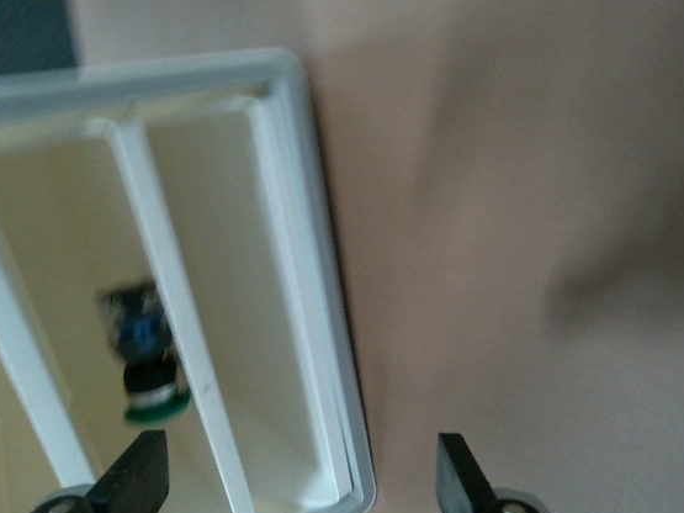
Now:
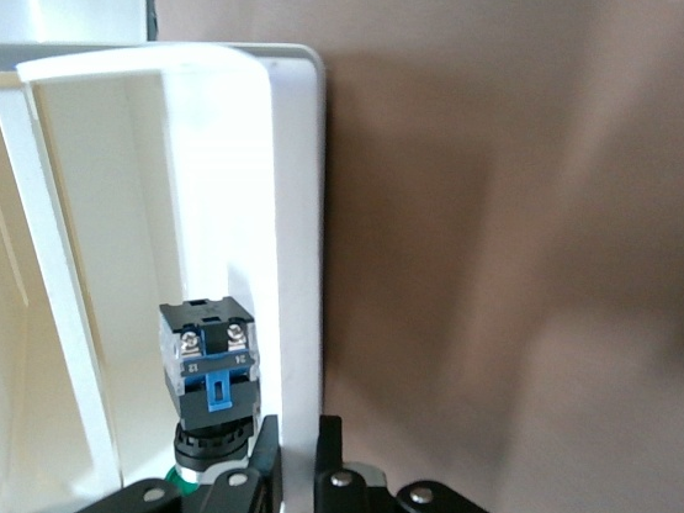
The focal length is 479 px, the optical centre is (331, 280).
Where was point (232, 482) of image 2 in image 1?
on the gripper
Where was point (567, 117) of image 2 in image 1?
[663, 16]
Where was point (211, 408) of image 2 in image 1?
moved
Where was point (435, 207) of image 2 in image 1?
[485, 187]
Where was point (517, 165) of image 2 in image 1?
[595, 100]
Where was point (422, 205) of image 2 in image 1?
[465, 189]
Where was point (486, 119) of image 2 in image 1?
[536, 59]
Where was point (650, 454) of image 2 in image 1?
out of view
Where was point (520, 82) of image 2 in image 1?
out of view
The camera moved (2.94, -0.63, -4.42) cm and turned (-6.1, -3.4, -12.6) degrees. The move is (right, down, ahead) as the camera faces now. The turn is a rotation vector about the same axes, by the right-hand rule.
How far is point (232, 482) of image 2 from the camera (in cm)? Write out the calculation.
Match in image 1: it moves with the camera, so can't triangulate
Estimated depth ≈ 11.8 cm
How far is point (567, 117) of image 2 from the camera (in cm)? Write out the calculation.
Match in image 1: (663, 16)
Lens distortion: small
Without the rotation = (663, 16) rotated by (6.1, 3.4, 12.6) degrees = (792, 24)
Shift in x = 792 − 567 = 225 px
Pixels from centre = 792 − 331 = 461 px
Depth = (focal length × move right − pixels from centre × move ahead) ÷ shift = (479 × 2.94 − 461 × (-4.42)) ÷ 225 = (1408.26 − (-2037.62)) ÷ 225 = 3445.88 ÷ 225 = 15.3 cm
